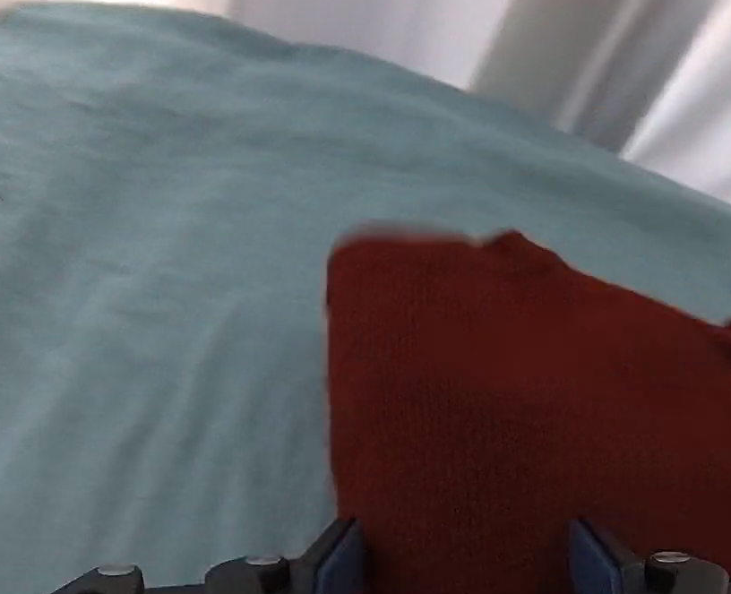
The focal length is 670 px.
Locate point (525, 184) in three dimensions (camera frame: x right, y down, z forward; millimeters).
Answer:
(93, -68, 391)

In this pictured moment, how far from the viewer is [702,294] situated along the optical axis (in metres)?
0.360

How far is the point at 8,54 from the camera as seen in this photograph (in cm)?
40.1

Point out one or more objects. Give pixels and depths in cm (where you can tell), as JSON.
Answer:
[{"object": "dark red knitted garment", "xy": [509, 402]}, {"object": "teal bed sheet", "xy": [61, 268], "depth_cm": 29.5}]

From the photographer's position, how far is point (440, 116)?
422 mm

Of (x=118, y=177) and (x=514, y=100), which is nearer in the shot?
(x=118, y=177)

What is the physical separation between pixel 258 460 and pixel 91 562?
74 mm

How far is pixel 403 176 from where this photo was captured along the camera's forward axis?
0.375 meters

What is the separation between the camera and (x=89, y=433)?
244 millimetres

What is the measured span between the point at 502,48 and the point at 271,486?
0.355 m

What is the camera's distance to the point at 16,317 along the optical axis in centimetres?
27.4

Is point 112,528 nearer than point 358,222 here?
Yes

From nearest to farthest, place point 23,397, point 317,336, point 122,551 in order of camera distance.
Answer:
1. point 122,551
2. point 23,397
3. point 317,336

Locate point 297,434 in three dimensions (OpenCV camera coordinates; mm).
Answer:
(-27, 52, 259)

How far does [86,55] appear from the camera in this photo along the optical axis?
1.338 ft

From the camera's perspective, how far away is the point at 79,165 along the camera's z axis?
34.0cm

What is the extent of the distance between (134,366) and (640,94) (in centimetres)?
43.2

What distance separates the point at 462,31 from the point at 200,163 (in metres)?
0.230
